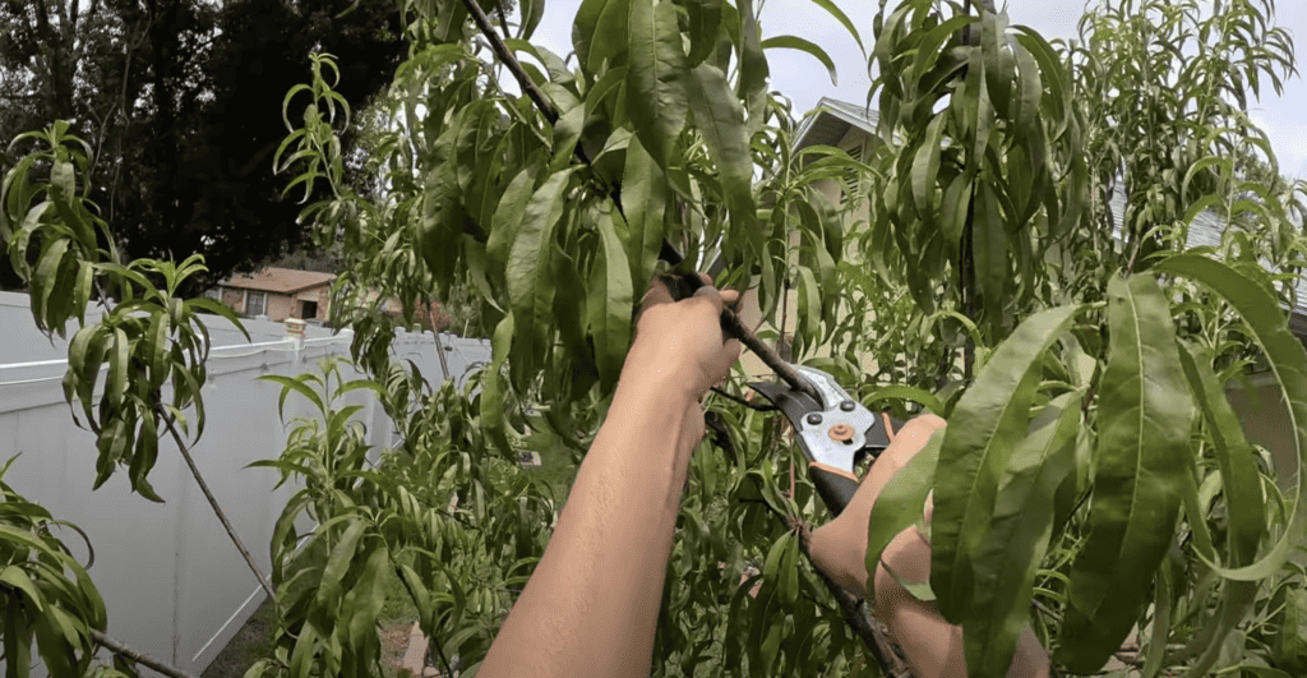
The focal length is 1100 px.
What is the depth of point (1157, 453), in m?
0.42
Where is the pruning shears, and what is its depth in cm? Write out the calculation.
Position in the image: (811, 409)
Opposite edges: (683, 273), (858, 485)
Apparent span = sqrt((858 - 683)**2 + (485 - 273)**2) = 275 px
Real span ~ 18.5 cm
Distance from the camera = focal length * real span / apparent span = 1100 * 18.5 / 275 = 74.0 cm
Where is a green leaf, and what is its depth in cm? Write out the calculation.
Position in the image: (983, 452)
Opposite edges: (941, 612), (1043, 312)
Apparent span = sqrt((1043 - 941)**2 + (612 - 312)**2) = 317 px
Real span ~ 12.7 cm
Distance from the camera = focal length * real span / apparent span = 1100 * 12.7 / 317 = 44.1 cm
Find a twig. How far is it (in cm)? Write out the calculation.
Position in the image: (215, 502)
Opposite edges: (156, 406), (271, 596)
Apparent span = sqrt((271 - 156)**2 + (596 - 406)**2) = 222 px
Real span ~ 22.0 cm
Distance from the camera = focal length * real span / apparent span = 1100 * 22.0 / 222 = 109.0 cm
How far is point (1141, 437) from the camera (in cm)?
42.2
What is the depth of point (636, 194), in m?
0.60
